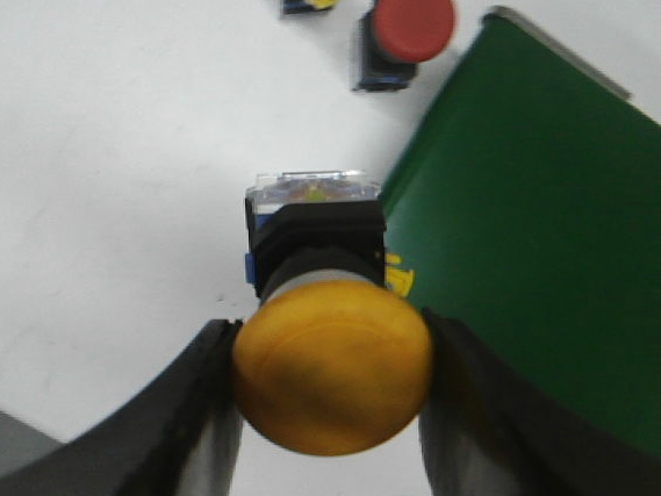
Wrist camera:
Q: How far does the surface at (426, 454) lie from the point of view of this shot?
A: It's 11.8 cm away.
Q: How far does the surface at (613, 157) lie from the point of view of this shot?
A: It's 27.5 cm away.
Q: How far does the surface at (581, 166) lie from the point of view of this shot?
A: It's 27.3 cm away.
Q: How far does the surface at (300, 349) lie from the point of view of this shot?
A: It's 10.1 cm away.
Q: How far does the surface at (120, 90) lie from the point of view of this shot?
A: It's 30.7 cm away.
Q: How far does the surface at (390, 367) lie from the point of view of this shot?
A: It's 10.4 cm away.
